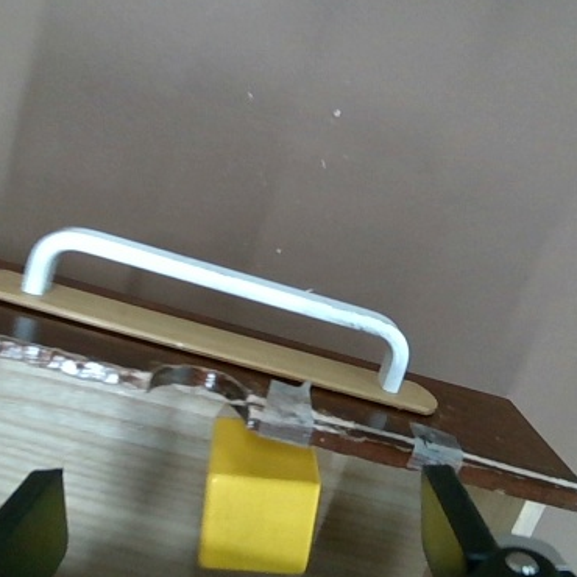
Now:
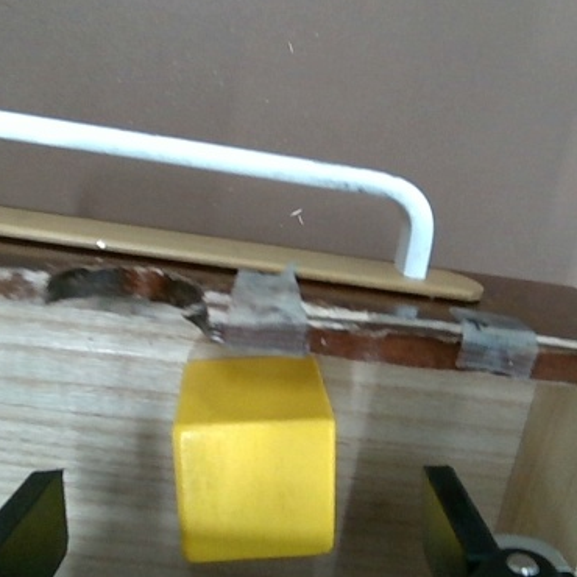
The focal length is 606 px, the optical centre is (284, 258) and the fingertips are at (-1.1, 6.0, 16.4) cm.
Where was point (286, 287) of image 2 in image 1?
[302, 399]
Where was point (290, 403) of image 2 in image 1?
[291, 469]
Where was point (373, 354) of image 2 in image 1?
[353, 452]
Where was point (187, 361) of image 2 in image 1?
[216, 417]
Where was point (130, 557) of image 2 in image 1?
[147, 553]
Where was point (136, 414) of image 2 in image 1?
[171, 449]
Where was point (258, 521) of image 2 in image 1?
[256, 545]
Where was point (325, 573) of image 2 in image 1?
out of view
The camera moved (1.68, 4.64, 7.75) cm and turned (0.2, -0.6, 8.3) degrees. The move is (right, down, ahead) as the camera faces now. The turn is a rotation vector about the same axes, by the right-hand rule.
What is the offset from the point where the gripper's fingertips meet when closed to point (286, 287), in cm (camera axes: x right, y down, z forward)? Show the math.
In image 1: (302, 399)
Lens distortion: small
Corrected for the turn = (302, 399) rotated by (-0.2, 0.6, -8.3) degrees = (329, 397)
Parallax in y = 397 - 287 = 110 px
Pixels from centre = 397 - 258 = 139 px
Depth = (focal length * move down - pixels from centre * move ahead) / parallax = (606 * 4.64 - 139 * 7.75) / 110 = (2811.84 - 1077.25) / 110 = 1734.59 / 110 = 15.8 cm
Right of the camera = (x - centre x) * depth / focal length = (286 - 284) * 15.8 / 606 = 0.1 cm
Down from the camera = (y - centre y) * depth / focal length = (287 - 258) * 15.8 / 606 = 0.8 cm
Offset = (right, down, depth) - fingertips = (0.1, 0.8, 15.8) - (-1.1, 6.0, 16.4) = (1.2, -5.2, -0.6) cm
Would closing now pinch that exact spot? no
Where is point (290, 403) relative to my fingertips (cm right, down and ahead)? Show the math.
In image 1: (291, 469)
Lens distortion: small
Corrected for the turn = (291, 469) rotated by (-0.2, 0.6, -8.3) degrees = (328, 468)
Parallax in y = 468 - 403 = 65 px
Pixels from centre = 468 - 258 = 210 px
Depth = (focal length * move down - pixels from centre * move ahead) / parallax = (606 * 4.64 - 210 * 7.75) / 65 = (2811.84 - 1627.5) / 65 = 1184.34 / 65 = 18.2 cm
Right of the camera = (x - centre x) * depth / focal length = (290 - 284) * 18.2 / 606 = 0.2 cm
Down from the camera = (y - centre y) * depth / focal length = (403 - 258) * 18.2 / 606 = 4.4 cm
Offset = (right, down, depth) - fingertips = (0.2, 4.4, 18.2) - (-1.1, 6.0, 16.4) = (1.3, -1.6, 1.8) cm
Would closing now pinch that exact spot? no
